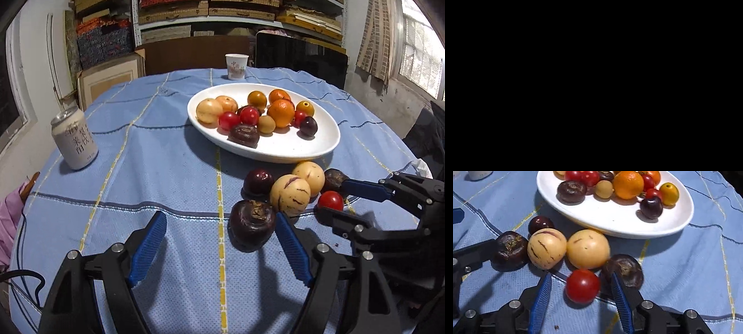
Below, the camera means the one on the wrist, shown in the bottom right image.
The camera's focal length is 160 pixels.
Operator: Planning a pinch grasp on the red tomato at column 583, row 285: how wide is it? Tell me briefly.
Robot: The red tomato at column 583, row 285: about 0.029 metres.
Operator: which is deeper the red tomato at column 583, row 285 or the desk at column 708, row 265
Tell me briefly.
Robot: Looks like the desk.
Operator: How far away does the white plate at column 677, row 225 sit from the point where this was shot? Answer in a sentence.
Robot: That's 0.165 metres.
